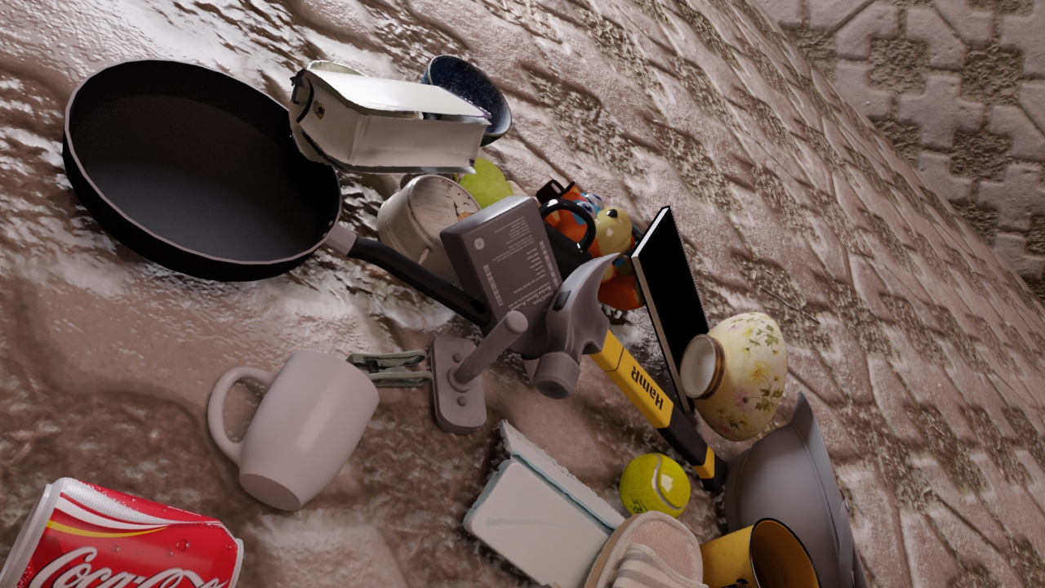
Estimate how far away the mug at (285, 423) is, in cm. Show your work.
Endpoints: (207, 406), (377, 406)
Real size ≈ 11.5 cm
Size in the image = 377 - 207 = 170 px
Focal length ≈ 750 px
Depth = focal length · real size / size in the image = 750 · 11.5 / 170 = 50.7 cm
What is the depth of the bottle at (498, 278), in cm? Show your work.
Endpoints: (465, 218), (532, 376)
Real size ≈ 16.0 cm
Size in the image = √((532 - 465)² + (376 - 218)²) = 172 px
Depth = focal length · real size / size in the image = 750 · 16.0 / 172 = 69.8 cm
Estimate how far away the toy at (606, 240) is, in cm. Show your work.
Endpoints: (551, 179), (642, 306)
Real size ≈ 18.1 cm
Size in the image = √((642 - 551)² + (306 - 179)²) = 156 px
Depth = focal length · real size / size in the image = 750 · 18.1 / 156 = 87.0 cm
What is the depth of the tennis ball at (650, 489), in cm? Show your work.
Endpoints: (619, 485), (690, 485)
Real size ≈ 6.8 cm
Size in the image = 690 - 619 = 71 px
Depth = focal length · real size / size in the image = 750 · 6.8 / 71 = 71.8 cm
